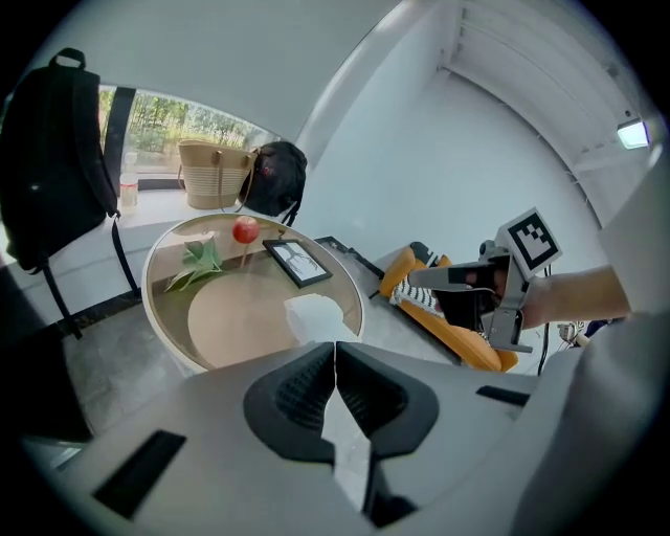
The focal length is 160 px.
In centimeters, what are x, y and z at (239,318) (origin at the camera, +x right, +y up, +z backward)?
(-18.8, -10.3, -27.8)

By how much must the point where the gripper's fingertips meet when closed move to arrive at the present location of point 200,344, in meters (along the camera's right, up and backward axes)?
(-0.230, -0.077, -0.091)

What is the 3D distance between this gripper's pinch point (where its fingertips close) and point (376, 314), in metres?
1.366

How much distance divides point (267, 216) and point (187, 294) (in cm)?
71.0

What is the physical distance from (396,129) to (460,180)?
35.33 inches

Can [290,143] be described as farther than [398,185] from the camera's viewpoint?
No

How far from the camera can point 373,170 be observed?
161.5 cm

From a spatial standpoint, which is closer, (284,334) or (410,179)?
(284,334)

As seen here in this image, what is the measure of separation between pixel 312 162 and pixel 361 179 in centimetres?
83.0

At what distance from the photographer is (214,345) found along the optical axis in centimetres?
21.4

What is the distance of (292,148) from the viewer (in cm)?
69.2

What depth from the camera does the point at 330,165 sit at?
1005mm

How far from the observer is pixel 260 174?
65.8 cm

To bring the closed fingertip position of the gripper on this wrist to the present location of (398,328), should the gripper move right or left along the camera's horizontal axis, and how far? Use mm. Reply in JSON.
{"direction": "right", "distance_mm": 587}

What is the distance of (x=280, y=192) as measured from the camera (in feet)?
2.347

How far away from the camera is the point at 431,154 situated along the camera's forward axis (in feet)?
4.579

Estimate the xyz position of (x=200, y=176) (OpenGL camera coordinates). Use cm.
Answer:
(-52.0, 35.2, -45.7)

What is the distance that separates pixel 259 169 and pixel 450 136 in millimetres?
2029

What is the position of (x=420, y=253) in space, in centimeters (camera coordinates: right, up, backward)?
(99.0, 15.0, -169.9)

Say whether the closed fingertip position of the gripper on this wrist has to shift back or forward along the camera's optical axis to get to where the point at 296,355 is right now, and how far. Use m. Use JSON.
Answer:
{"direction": "back", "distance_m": 0.028}

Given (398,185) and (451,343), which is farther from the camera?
(398,185)

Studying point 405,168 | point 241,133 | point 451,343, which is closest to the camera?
point 241,133

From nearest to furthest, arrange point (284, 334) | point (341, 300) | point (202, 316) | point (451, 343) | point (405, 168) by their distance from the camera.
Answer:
point (202, 316), point (284, 334), point (341, 300), point (451, 343), point (405, 168)

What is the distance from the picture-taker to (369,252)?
203.9cm

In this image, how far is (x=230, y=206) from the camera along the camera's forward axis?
2.289 ft

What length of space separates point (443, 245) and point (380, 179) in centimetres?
107.3

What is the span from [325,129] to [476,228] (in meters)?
1.847
